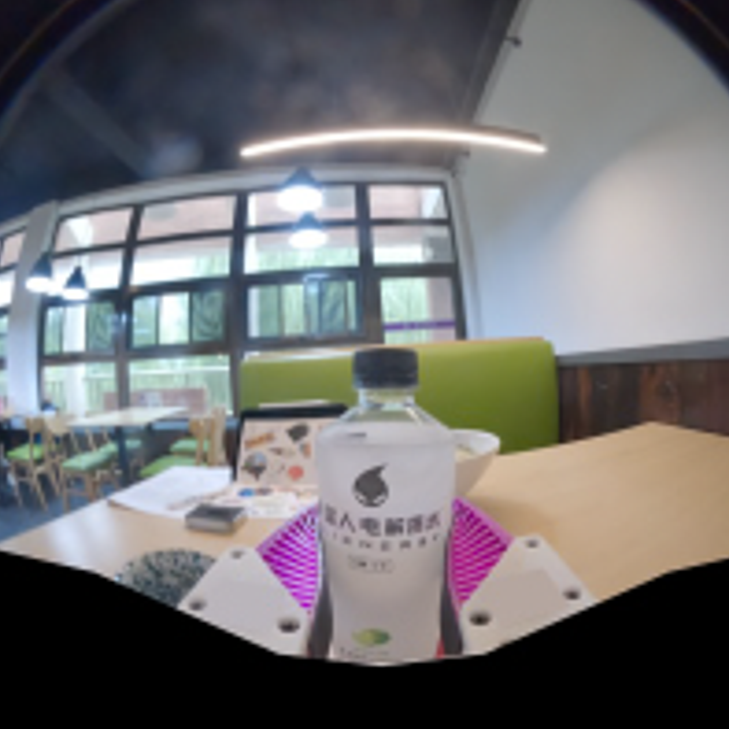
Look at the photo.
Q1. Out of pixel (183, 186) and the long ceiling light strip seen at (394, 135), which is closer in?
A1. The long ceiling light strip seen at (394, 135)

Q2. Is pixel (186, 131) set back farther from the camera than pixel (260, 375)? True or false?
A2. True

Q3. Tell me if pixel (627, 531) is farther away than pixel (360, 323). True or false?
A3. False

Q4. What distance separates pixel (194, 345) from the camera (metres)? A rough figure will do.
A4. 2.9 m

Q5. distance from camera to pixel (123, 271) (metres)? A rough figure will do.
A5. 2.7 m

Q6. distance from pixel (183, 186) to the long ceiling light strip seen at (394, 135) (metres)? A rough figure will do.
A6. 2.9 m

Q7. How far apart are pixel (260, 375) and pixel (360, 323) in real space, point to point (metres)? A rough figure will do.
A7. 2.0 m

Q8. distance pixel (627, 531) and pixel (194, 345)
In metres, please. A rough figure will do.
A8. 3.4 m

